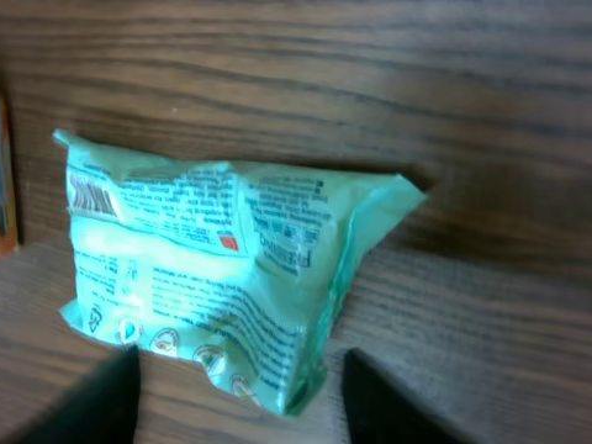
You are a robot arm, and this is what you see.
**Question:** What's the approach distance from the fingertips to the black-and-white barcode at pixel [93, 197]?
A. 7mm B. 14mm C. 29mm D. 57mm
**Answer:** D

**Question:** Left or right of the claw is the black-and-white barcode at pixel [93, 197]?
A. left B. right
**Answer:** A

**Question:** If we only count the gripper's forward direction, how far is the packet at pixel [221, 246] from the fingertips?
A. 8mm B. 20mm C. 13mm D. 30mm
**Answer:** D

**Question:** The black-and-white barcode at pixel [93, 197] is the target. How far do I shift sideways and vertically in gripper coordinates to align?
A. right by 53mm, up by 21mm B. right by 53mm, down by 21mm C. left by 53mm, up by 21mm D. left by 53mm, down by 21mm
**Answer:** C

